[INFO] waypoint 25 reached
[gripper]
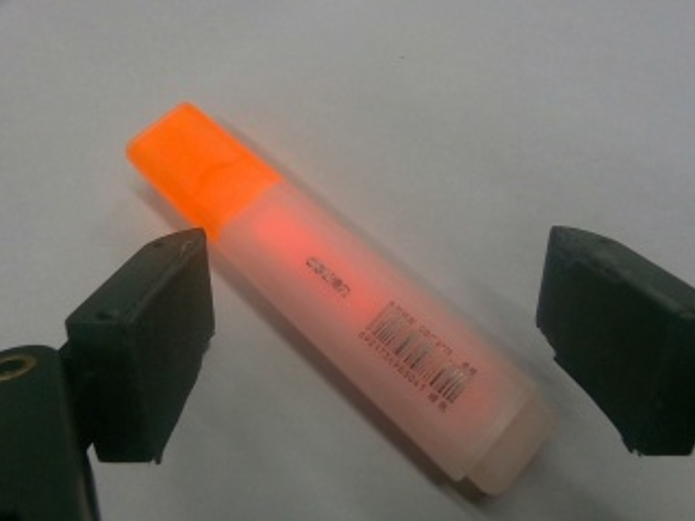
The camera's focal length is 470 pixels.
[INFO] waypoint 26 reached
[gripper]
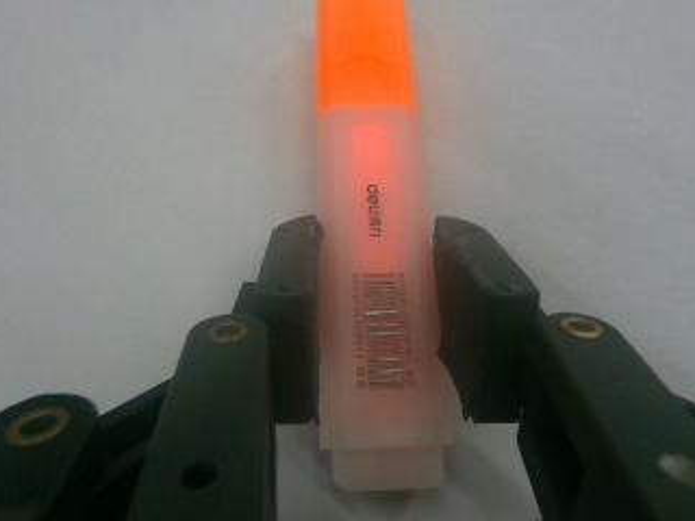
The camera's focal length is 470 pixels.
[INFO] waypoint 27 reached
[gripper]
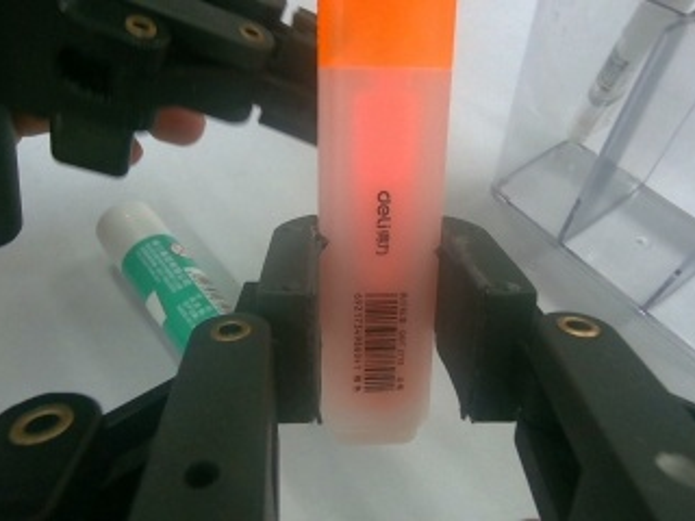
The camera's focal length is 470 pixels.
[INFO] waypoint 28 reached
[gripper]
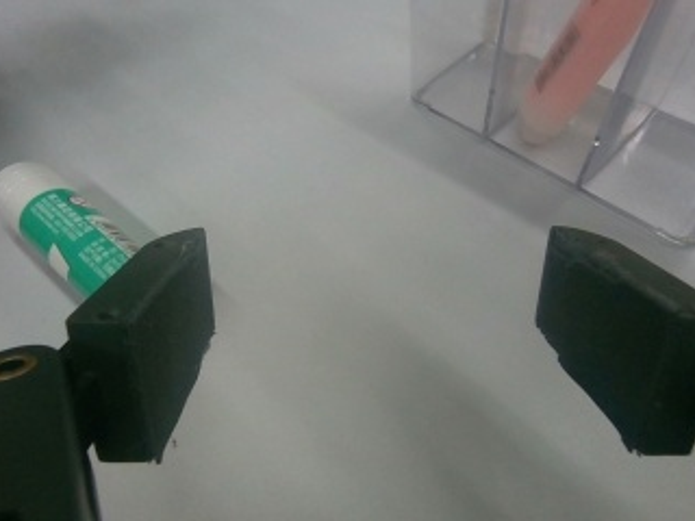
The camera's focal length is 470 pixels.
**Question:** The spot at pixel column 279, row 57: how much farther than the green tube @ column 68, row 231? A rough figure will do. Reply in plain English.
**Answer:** The spot at pixel column 279, row 57 is farther by 9 cm.

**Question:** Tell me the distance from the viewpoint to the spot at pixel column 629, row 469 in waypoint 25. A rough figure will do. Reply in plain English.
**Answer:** That's 10 cm.

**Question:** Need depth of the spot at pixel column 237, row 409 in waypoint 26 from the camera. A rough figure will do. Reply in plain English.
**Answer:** It's 6 cm away.

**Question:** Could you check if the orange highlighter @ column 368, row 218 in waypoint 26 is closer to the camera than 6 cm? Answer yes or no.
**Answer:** no

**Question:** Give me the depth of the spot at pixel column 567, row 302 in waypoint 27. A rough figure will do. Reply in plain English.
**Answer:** 19 cm.

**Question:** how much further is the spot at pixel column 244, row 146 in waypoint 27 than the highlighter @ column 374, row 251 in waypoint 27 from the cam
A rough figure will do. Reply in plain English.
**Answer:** by 16 cm

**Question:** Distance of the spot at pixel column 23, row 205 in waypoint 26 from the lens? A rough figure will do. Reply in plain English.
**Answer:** It's roughly 12 cm from the lens.

